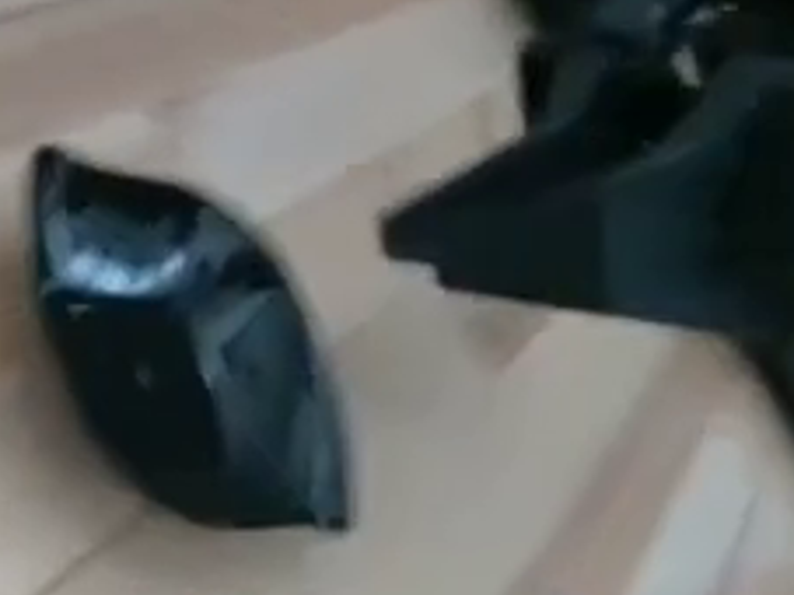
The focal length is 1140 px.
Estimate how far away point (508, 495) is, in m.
0.38
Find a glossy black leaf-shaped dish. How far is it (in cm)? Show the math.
Pixel: (176, 330)
Endpoints: (111, 172), (262, 526)
Size in the image = √((262 - 111)² + (526 - 172)²) = 385 px
True size ≈ 8.4 cm
Distance from the camera = focal length · true size / size in the image = 1140 · 8.4 / 385 = 24.9 cm
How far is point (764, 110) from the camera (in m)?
0.20
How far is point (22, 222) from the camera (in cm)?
27.7
